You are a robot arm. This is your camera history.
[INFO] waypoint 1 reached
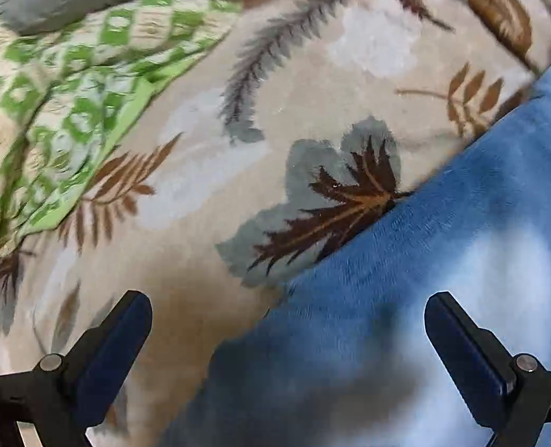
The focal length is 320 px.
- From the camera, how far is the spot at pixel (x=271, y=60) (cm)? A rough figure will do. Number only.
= 27
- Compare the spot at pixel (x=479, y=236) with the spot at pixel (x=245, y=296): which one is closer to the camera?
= spot at pixel (x=479, y=236)
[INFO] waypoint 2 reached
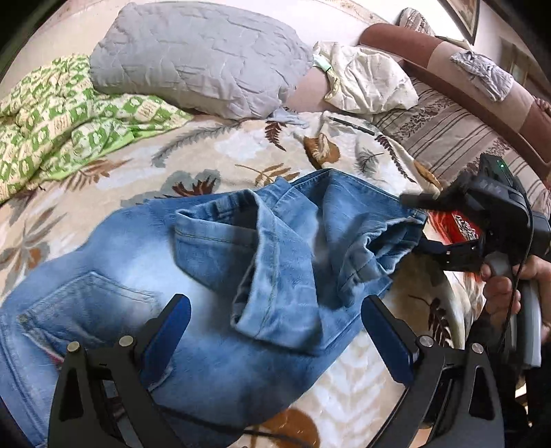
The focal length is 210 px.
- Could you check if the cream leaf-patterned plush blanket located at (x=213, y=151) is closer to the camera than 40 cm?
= Yep
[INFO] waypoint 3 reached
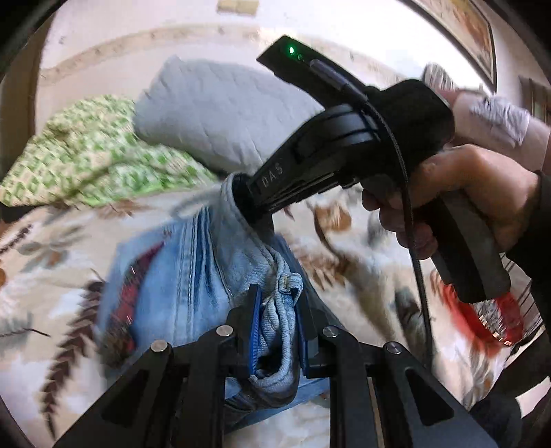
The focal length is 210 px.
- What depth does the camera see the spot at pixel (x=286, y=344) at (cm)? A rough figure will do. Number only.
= 9
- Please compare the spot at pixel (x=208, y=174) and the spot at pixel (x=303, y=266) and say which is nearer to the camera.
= spot at pixel (x=303, y=266)
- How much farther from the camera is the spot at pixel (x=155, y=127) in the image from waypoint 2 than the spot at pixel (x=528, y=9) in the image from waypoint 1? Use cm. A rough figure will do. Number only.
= 12
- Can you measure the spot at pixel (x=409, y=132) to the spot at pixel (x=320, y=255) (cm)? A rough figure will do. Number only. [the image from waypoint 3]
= 27
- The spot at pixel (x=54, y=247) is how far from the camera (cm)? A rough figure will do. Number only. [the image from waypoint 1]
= 25
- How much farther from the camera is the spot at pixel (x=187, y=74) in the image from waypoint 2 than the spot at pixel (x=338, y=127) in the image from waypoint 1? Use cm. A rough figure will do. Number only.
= 8
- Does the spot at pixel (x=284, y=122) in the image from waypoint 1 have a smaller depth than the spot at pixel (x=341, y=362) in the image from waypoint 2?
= Nope
